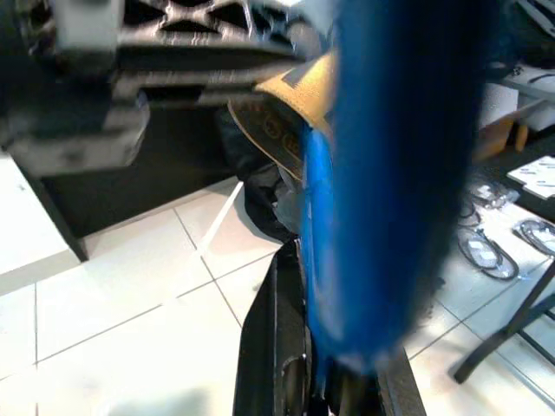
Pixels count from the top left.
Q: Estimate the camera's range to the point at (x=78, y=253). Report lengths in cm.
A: 123.9 centimetres
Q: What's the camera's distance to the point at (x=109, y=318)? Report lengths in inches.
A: 41.5 inches
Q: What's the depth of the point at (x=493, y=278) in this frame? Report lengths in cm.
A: 102.3 centimetres
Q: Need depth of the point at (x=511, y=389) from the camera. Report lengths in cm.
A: 81.6 centimetres
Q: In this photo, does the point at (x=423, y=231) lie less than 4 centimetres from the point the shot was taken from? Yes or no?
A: no
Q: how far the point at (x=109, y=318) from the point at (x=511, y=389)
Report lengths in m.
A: 1.087 metres
